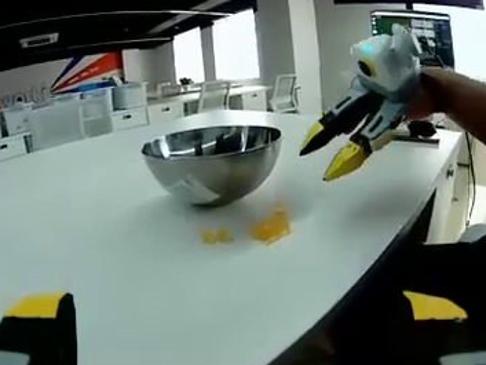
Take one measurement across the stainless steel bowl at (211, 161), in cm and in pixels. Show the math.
True size ~ 15.7 cm
Edge pixels: (148, 165), (273, 165)
Apparent size = 273 - 148 = 125 px
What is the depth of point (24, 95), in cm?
570.1
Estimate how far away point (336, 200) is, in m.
0.386
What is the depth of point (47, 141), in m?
1.333
